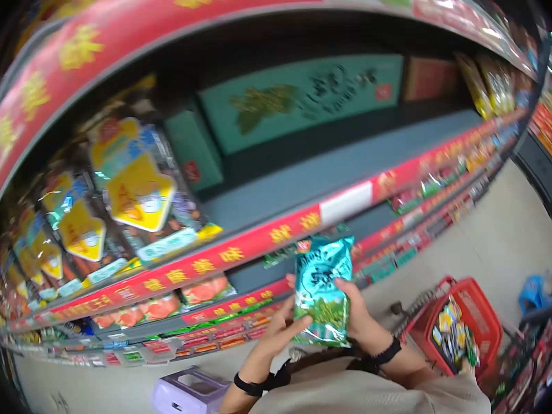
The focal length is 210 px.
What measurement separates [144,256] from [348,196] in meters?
0.267

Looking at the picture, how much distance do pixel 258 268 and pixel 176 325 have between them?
0.261 metres

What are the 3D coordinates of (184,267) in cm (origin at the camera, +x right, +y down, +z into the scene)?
(-11.5, 7.5, 24.0)

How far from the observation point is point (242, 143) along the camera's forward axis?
1.046 feet

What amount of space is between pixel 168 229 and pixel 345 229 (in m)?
0.387

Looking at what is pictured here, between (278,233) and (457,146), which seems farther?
(457,146)

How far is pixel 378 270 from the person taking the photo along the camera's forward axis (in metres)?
1.064

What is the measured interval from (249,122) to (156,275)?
9.90 inches

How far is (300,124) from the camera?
32.9 centimetres

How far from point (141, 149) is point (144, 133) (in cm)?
1.7

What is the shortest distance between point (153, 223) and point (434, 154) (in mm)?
427

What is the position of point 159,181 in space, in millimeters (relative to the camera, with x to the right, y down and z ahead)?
(-119, -26, 193)

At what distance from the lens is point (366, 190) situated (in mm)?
265

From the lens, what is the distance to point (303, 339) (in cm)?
29.5

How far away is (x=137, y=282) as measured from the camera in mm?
232

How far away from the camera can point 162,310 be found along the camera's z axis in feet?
1.326

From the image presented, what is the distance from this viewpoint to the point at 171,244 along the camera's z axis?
22.2 cm

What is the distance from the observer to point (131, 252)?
215mm

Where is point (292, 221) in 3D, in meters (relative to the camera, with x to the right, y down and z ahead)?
(0.020, 0.018, 0.257)
